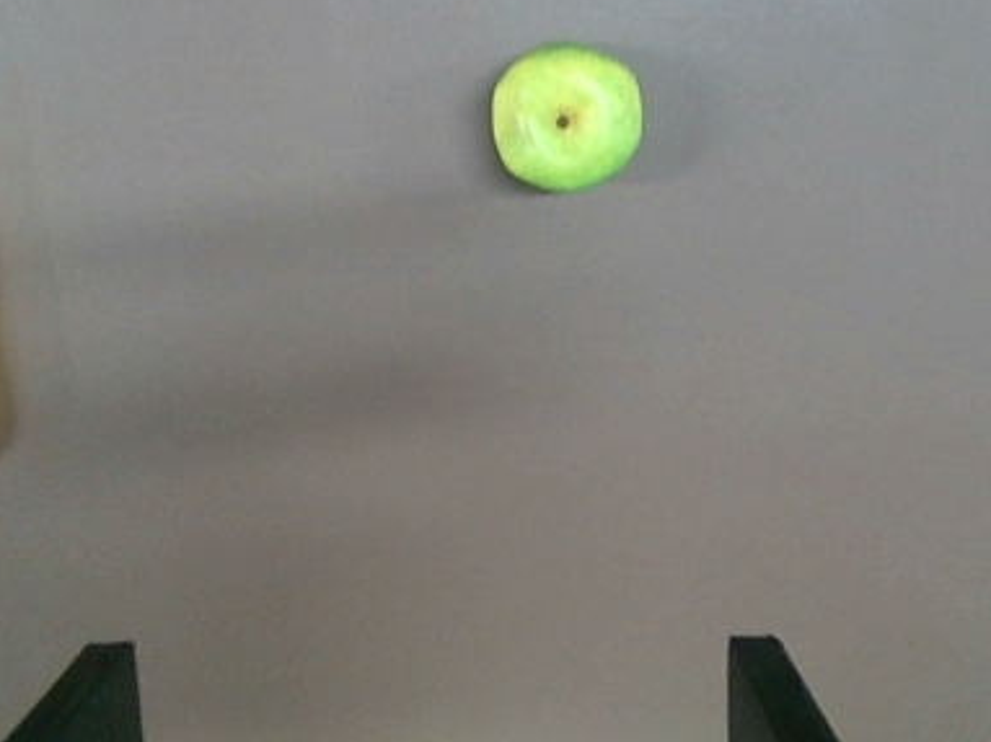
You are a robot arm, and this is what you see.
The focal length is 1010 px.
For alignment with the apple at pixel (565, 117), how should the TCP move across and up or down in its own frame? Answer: right 0.046 meters, up 0.107 meters
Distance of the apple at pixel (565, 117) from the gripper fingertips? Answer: approximately 0.360 meters
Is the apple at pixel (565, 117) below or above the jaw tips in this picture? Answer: above
